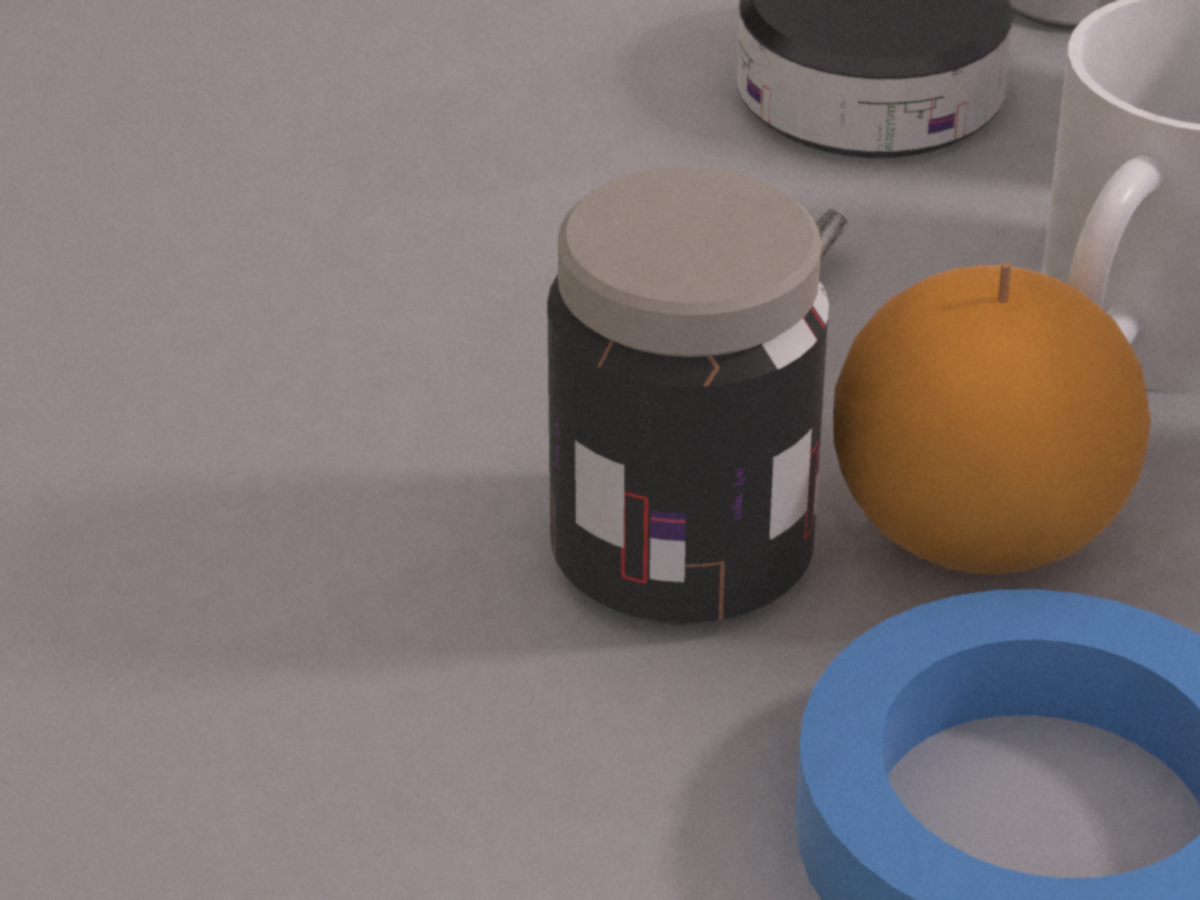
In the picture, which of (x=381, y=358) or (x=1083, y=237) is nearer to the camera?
(x=1083, y=237)

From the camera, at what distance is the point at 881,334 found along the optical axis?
69.0cm

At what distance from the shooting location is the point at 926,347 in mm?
677

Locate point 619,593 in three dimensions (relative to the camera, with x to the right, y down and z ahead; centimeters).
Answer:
(0.5, 3.5, 69.0)

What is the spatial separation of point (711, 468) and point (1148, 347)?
16.6 centimetres

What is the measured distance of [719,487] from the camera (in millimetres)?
665

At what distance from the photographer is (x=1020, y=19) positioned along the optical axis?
93.9cm

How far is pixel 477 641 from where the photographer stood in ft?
2.28

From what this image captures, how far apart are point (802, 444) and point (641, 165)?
214mm

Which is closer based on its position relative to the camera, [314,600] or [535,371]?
[314,600]

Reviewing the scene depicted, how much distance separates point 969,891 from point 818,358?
0.450 feet

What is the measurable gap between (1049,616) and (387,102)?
1.068 feet

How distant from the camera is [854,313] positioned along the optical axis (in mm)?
805

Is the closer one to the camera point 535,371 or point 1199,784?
point 1199,784

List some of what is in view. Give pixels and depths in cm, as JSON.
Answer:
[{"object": "can", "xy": [874, 71], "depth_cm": 84.9}, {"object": "jar", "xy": [685, 394], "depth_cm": 64.8}]

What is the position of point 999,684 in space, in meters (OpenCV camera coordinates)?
(0.094, 0.055, 0.666)

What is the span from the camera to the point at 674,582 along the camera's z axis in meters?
0.68

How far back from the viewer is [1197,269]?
0.75 meters
